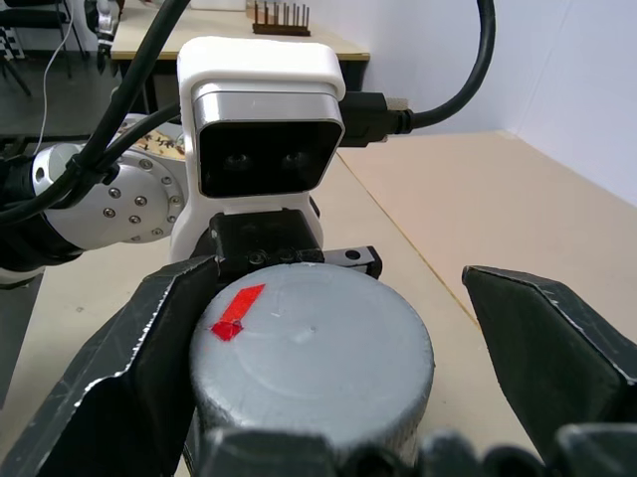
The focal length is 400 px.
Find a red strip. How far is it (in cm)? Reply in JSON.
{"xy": [226, 328], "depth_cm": 7.9}
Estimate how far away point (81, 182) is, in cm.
14.1
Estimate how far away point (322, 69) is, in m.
0.113
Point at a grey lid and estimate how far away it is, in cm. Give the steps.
Location: (330, 357)
Endpoints: (193, 335), (432, 371)
Size in pixels = sqrt((432 - 193)**2 + (371 - 335)**2) = 242 px
Real size ~ 4.6 cm
Distance = focal length * real size / size in pixels = 400 * 4.6 / 242 = 7.6 cm
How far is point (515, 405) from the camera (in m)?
0.079
